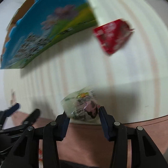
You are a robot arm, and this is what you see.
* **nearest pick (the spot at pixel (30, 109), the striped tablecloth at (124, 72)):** striped tablecloth at (124, 72)
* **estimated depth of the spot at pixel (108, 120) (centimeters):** 7.8
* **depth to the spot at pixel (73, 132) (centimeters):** 16.2
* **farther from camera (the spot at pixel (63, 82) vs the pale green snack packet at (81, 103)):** spot at pixel (63, 82)
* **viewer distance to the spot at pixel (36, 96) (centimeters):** 20.8
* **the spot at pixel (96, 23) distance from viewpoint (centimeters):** 12.1
